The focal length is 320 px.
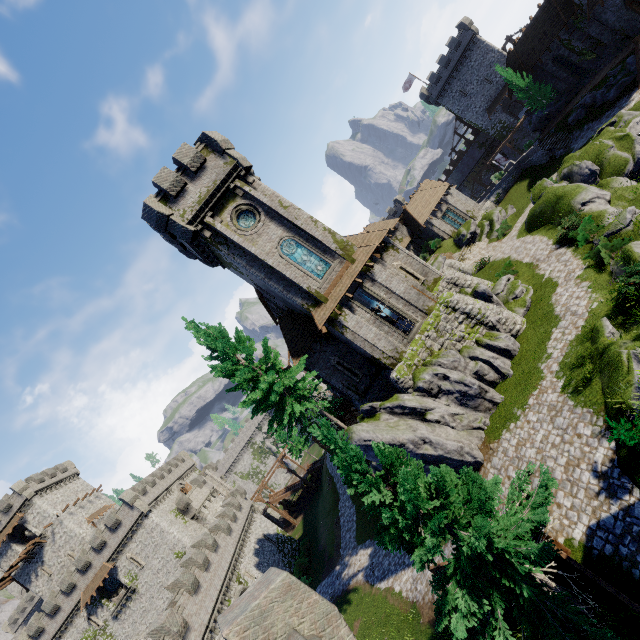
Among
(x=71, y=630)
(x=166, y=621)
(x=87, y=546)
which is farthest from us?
(x=87, y=546)

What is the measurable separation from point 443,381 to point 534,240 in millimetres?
15465

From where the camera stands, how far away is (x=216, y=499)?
5050 cm

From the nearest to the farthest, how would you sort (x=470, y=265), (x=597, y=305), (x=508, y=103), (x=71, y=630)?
(x=597, y=305)
(x=470, y=265)
(x=71, y=630)
(x=508, y=103)

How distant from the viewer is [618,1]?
28.5m

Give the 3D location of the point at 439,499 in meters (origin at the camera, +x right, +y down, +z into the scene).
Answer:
(3.72, 5.58, 9.95)

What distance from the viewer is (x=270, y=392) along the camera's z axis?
1998cm

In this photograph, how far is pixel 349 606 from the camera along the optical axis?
2480 cm

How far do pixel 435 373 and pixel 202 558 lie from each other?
27.7m

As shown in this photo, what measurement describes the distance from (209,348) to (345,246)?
1150 centimetres

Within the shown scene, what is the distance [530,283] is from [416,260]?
8.09 metres

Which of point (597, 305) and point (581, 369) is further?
point (597, 305)

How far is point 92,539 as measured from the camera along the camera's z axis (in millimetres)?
42062

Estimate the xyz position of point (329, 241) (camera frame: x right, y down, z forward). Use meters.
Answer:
(0.65, -5.39, 21.98)

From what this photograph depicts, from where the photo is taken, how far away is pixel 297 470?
74750 mm

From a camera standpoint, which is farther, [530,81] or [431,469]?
[530,81]

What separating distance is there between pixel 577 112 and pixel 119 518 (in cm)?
7315

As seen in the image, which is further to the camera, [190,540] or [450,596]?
[190,540]

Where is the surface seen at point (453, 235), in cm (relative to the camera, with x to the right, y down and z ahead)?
(1755, -1111, 4206)

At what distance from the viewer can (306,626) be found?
5.71 metres

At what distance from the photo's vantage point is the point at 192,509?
47969mm

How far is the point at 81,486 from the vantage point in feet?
183

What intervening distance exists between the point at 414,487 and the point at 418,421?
9.85m
